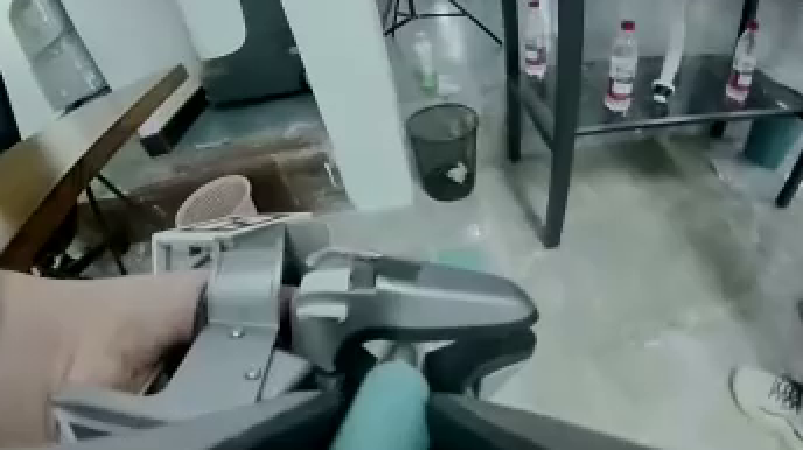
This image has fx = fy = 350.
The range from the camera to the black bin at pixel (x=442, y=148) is 1.101 m.
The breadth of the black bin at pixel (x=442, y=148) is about 0.209 m.
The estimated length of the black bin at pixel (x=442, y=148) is 0.336 m.
